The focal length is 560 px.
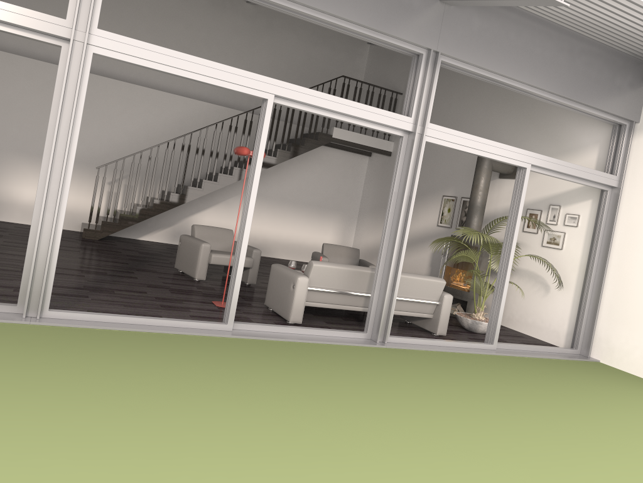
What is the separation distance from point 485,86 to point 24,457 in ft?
30.1

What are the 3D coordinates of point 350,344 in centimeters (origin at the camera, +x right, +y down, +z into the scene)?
(28, 122, 549)

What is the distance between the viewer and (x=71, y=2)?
431cm

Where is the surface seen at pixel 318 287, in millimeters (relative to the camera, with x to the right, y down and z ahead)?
(-31, 731, 6065)

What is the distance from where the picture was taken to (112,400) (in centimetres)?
314

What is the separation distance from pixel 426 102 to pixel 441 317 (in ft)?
8.52

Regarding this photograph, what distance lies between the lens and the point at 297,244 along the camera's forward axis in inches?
499

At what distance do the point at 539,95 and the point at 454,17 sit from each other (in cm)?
149

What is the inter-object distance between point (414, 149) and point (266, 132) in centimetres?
158

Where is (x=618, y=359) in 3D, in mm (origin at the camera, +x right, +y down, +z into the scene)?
(3647, 1712, 6840)

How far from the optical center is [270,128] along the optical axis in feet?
36.4

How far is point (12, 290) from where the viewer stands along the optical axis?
17.2 ft

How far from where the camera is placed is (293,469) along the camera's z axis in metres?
2.72

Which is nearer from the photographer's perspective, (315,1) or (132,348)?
(132,348)

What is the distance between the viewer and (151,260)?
8744mm

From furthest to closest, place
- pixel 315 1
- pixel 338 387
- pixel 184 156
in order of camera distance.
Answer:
pixel 184 156
pixel 315 1
pixel 338 387

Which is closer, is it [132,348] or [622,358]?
[132,348]

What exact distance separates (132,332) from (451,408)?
2.60m

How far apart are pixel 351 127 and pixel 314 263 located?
8.63 meters

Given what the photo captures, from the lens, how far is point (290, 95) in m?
5.13

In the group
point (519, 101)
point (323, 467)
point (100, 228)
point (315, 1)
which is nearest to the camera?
point (323, 467)

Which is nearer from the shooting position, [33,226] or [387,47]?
[33,226]

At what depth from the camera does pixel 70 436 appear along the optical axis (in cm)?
264
